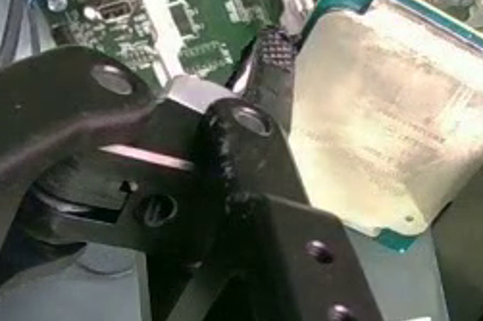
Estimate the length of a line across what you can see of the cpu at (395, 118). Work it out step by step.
Physical size ≈ 4.2 cm
Opposite edges: (295, 61), (479, 166)
Size in the image = sqrt((479 - 295)^2 + (166 - 61)^2) = 212 px
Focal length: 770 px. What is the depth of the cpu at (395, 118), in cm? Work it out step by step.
Depth = focal length * physical size / size in the image = 770 * 4.2 / 212 = 15.3 cm
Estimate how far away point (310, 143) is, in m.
0.148
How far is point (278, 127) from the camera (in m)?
0.118
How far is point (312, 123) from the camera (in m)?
0.146
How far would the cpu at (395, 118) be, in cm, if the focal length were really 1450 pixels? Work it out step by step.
Depth = focal length * physical size / size in the image = 1450 * 4.2 / 212 = 28.7 cm
